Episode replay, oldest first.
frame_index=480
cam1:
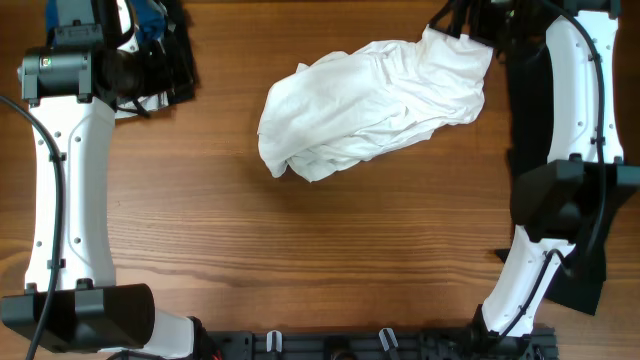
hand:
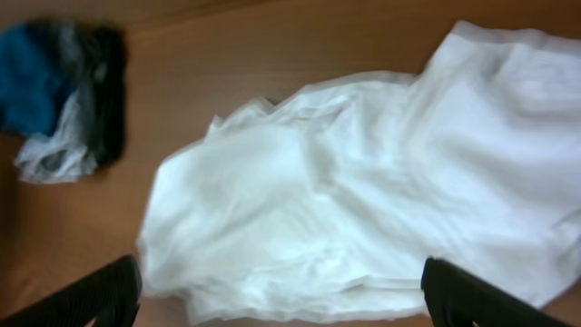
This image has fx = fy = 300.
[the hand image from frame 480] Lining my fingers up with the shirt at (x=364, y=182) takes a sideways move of 3.1 in right.
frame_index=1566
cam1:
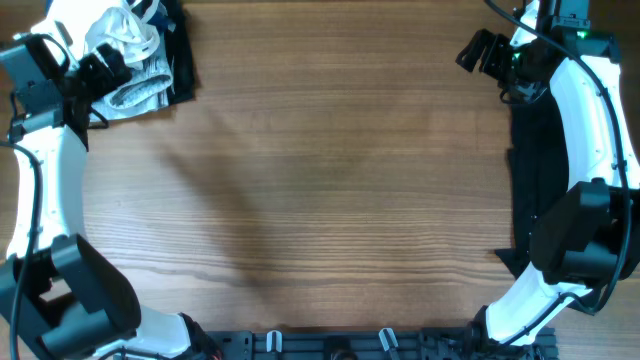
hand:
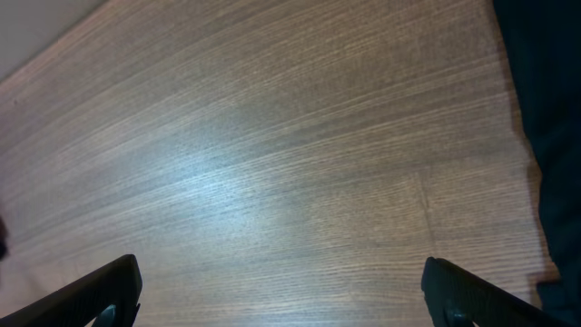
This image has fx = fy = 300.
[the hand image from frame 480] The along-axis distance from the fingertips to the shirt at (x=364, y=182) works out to 7.8 in.
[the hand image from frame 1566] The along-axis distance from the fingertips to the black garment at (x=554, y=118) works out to 4.7 in.
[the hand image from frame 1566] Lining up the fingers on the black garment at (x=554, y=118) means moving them 7.0 in right and 0.7 in up.
